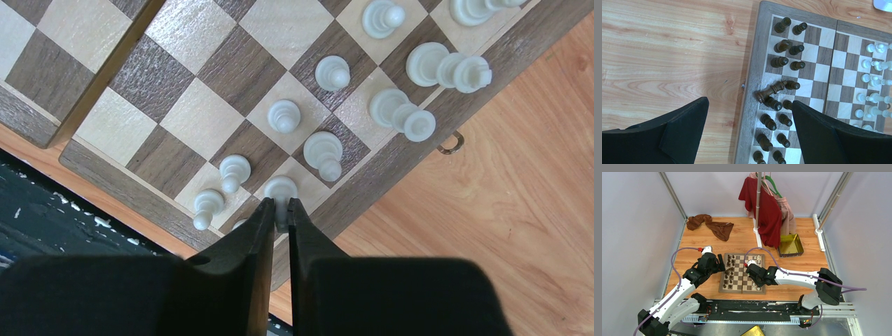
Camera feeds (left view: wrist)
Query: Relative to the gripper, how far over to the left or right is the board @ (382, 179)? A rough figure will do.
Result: Roughly 2 inches right.
